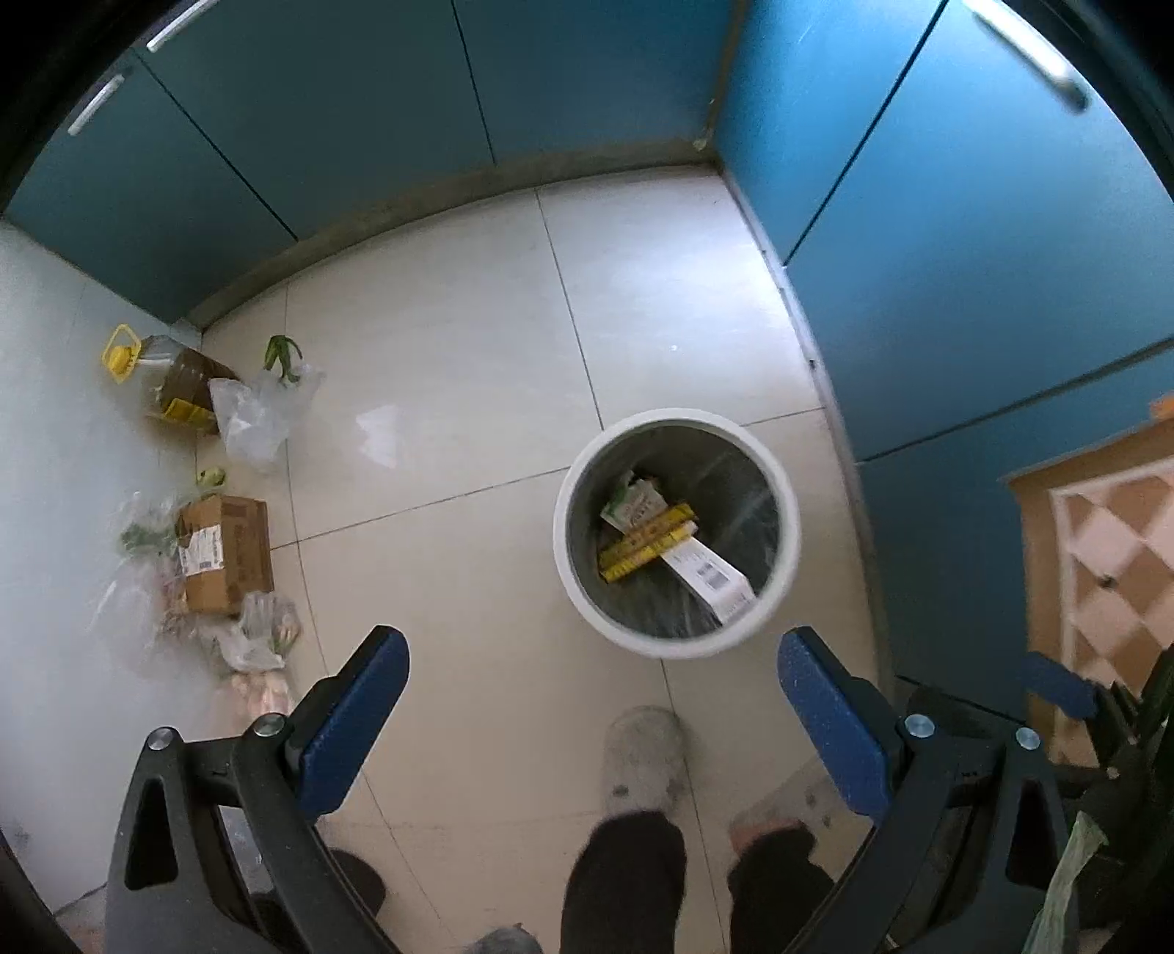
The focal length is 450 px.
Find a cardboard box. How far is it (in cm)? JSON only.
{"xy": [224, 550], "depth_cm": 54.1}
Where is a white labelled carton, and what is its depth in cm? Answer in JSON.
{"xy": [715, 583], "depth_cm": 44.0}
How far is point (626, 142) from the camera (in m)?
0.640
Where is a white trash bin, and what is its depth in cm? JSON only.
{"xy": [785, 506], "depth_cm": 41.8}
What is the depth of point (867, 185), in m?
0.339
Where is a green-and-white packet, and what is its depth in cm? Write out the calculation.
Position in the image: (631, 506)
Opposite edges: (620, 530), (652, 481)
Size in the image = sqrt((652 - 620)^2 + (530 - 481)^2) = 59 px
Physical size ≈ 7.7 cm
Depth = focal length * physical size / size in the image = 450 * 7.7 / 59 = 58.7 cm
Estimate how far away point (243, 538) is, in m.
0.597
